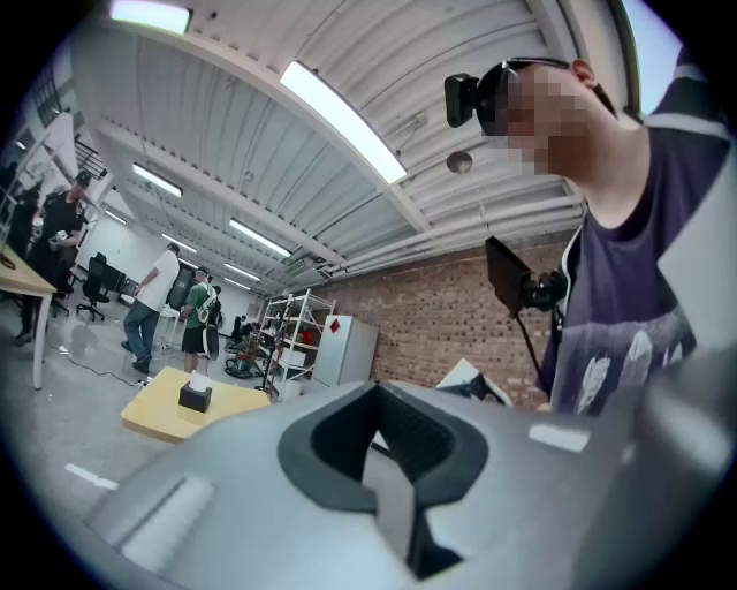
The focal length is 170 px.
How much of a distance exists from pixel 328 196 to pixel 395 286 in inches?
61.00

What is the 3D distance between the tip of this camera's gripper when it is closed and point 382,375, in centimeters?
218.1

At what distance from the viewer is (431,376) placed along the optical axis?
5.436ft

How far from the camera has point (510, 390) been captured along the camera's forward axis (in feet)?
3.661

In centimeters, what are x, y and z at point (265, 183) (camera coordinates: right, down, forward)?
(-148.5, -152.9, 194.2)

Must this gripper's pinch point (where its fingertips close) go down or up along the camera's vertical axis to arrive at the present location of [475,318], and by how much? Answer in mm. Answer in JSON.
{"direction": "down", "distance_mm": 193}

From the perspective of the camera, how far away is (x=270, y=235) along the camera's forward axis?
315.5 centimetres

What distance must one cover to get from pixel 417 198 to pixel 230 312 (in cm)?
650.4

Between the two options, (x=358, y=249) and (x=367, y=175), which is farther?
(x=358, y=249)

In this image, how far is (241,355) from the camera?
297.1cm

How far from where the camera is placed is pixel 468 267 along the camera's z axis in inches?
72.09

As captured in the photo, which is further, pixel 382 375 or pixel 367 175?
pixel 382 375

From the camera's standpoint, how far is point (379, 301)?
102.92 inches

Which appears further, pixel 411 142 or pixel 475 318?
pixel 475 318

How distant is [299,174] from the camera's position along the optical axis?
1.783 m

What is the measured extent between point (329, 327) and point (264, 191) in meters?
2.192

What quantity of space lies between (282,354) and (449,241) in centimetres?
313.6

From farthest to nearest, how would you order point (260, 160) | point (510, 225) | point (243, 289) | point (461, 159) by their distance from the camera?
point (243, 289) > point (260, 160) > point (510, 225) > point (461, 159)

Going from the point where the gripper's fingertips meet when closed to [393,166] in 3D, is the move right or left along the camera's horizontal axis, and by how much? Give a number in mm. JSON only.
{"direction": "right", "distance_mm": 153}

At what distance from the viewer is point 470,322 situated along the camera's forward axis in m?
1.603

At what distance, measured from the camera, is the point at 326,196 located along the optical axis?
6.861ft

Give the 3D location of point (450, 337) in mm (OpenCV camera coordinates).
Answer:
(809, 447, 1686)

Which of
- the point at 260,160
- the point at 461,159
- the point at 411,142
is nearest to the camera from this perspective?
the point at 461,159

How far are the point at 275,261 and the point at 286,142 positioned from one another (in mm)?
3436

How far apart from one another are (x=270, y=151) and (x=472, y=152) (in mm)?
2128

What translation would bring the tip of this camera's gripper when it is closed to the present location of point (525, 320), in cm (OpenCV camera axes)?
(134.3, 18.5, 112.7)

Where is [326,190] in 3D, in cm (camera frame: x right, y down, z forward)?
(-59.2, -132.3, 199.0)
